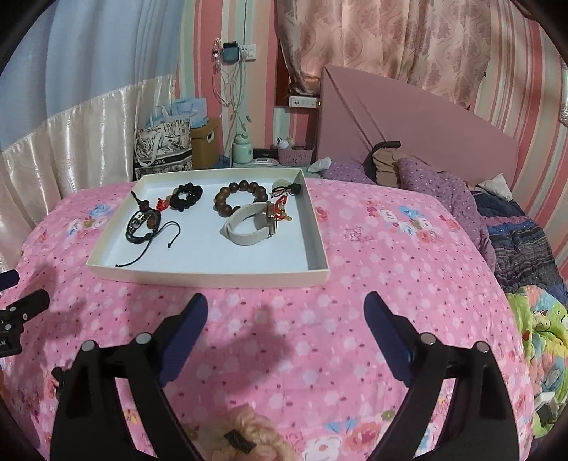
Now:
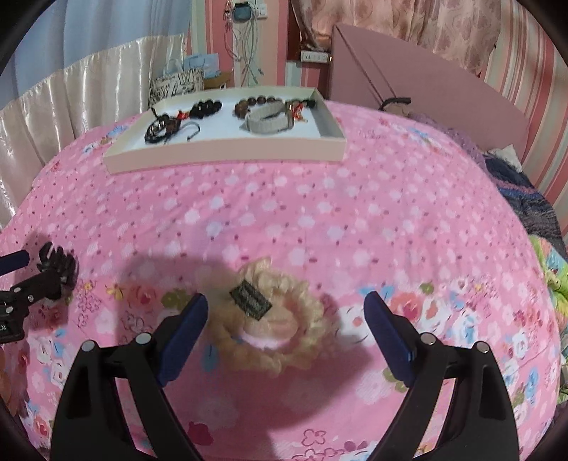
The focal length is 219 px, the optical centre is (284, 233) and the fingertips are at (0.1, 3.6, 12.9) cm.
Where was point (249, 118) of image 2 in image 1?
[229, 228]
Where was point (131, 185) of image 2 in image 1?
[120, 301]
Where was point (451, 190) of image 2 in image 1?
[434, 298]
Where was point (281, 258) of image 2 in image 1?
[263, 403]
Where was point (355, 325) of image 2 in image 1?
[321, 450]
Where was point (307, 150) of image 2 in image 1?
[289, 280]
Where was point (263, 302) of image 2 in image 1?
[249, 443]
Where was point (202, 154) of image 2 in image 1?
[184, 280]
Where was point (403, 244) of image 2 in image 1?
[372, 378]
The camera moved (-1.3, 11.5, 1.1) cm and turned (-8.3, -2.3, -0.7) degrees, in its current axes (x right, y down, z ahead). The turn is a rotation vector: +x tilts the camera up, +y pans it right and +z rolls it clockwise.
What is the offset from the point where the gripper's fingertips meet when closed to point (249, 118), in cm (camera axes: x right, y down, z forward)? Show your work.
Match in image 1: (229, 228)
Lens distortion: too large to triangulate
Estimated depth ~ 28.0 cm
Right of the camera ~ -5.1 cm
Down from the camera ~ -16.3 cm
Offset = (right, down, depth) - fingertips = (-5.1, -16.3, 28.0) - (0.1, 3.6, 12.9) = (-5.2, -19.9, 15.1) cm
Between the fingers? no
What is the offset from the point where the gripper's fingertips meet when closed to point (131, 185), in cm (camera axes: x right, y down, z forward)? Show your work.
Match in image 1: (120, 301)
Lens distortion: too large to triangulate
Estimated depth ~ 22.4 cm
Right of the camera ~ -19.4 cm
Down from the camera ~ -6.0 cm
Offset = (right, down, depth) - fingertips = (-19.4, -6.0, 22.4) - (0.1, 3.6, 12.9) = (-19.5, -9.6, 9.5) cm
Between the fingers? no
